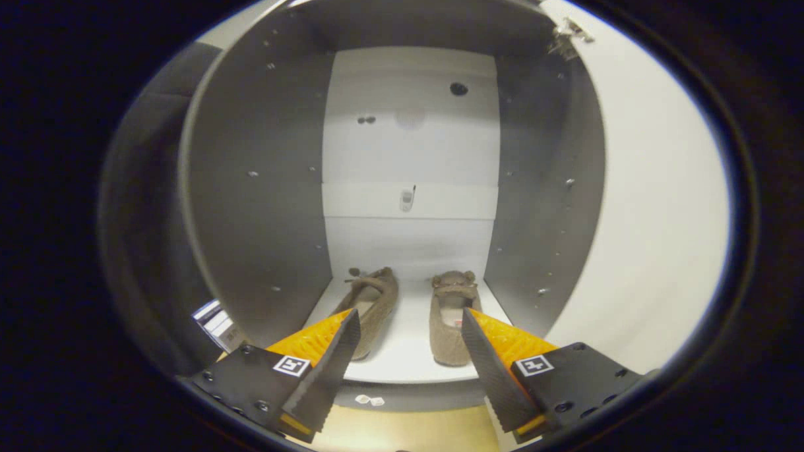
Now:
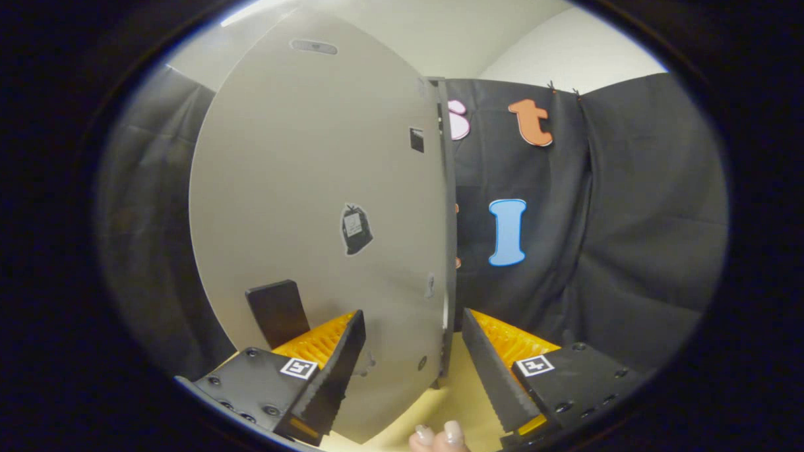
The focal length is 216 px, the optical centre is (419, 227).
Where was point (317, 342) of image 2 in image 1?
on the gripper
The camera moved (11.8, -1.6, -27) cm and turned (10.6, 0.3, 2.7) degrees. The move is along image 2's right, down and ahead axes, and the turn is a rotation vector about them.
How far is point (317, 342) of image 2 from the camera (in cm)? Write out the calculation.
Same point in image 1: it moves with the camera, so can't triangulate
Depth by eye ~ 9.5 cm
